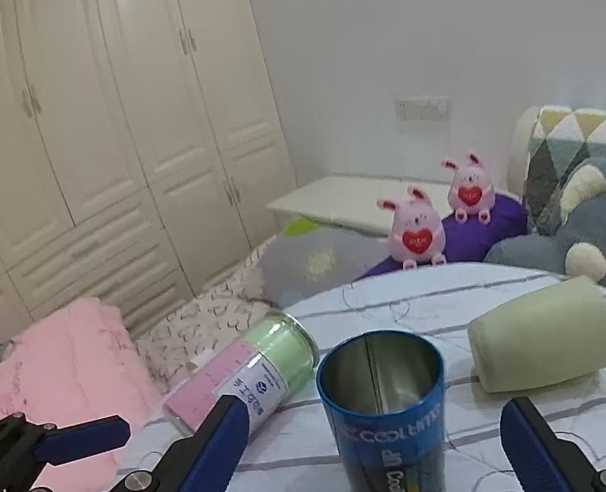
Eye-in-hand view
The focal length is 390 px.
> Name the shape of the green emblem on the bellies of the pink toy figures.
It's a heart, but red, not green.
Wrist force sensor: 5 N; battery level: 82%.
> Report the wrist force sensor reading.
The wrist force sensor reads 5 N.
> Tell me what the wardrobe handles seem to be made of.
The wardrobe handles seem to be made of metal.
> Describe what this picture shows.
A gripper is positioned near an open blue can on a striped cloth, with a pink and green can and a pale green cup nearby, and pink toy figures, cushions, bedding and a cream wardrobe in the background.
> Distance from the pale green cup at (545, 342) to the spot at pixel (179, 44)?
1991 mm
